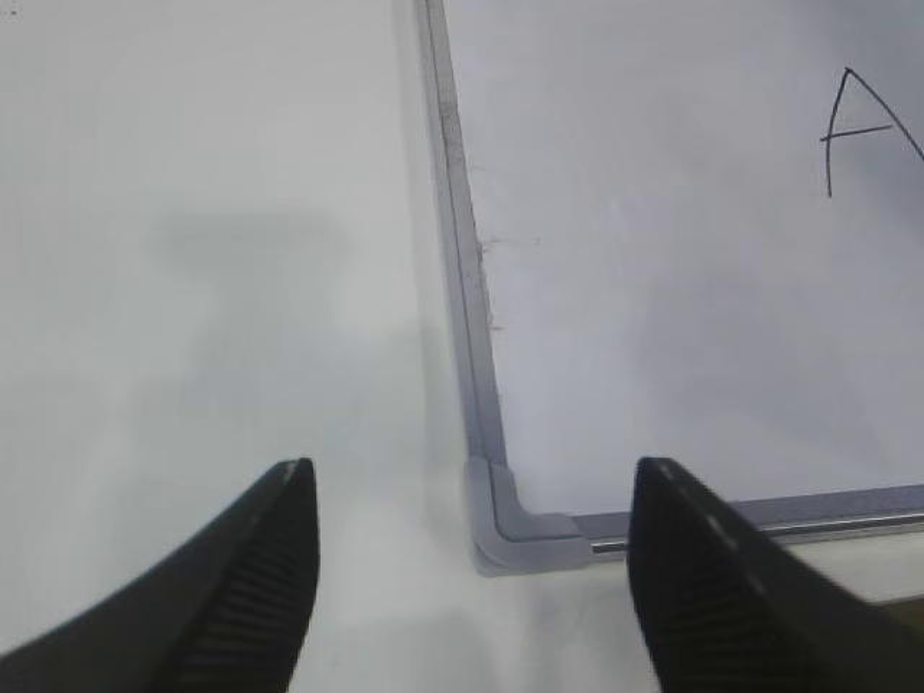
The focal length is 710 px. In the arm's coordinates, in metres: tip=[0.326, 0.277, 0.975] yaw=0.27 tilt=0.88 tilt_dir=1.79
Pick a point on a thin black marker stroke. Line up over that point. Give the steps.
Thin black marker stroke: pixel (848, 71)
Going straight down, the gripper lands at: (443, 630)
Gap right in the image ≈ 0.234 m
Gap up in the image ≈ 0.309 m
Image right, in the arm's axes = (cos(yaw), sin(yaw)) = (cos(0.27), sin(0.27)) = (0.964, 0.267)
Image up, in the arm's axes = (-sin(yaw), cos(yaw)) = (-0.267, 0.964)
Move = gap right * image right + gap up * image up = 0.234 * (0.964, 0.267) + 0.309 * (-0.267, 0.964) = (0.143, 0.360) m
Goal = tip + move = (0.326, 0.277) + (0.143, 0.360) = (0.469, 0.637) m
Distance to move = sqrt(0.143^2 + 0.360^2) = 0.387 m
Lined up to begin with (within 0.02 m)? 0.387 >= 0.02, so no
